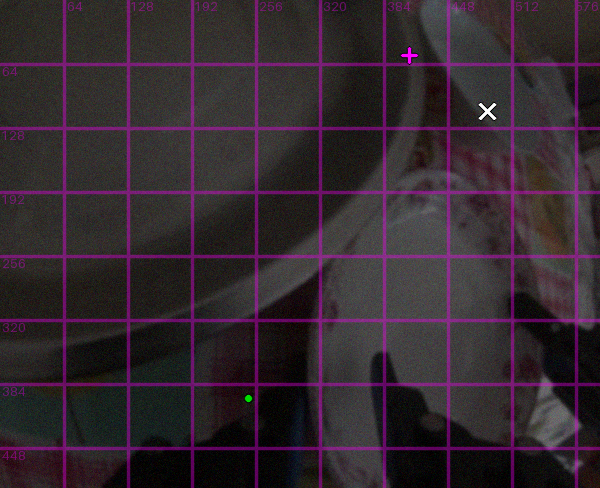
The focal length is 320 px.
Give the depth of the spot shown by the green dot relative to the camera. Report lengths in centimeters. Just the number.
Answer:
11.5
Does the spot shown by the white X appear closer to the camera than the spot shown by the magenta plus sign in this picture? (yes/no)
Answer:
no
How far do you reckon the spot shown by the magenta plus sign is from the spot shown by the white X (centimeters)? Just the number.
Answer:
12.0
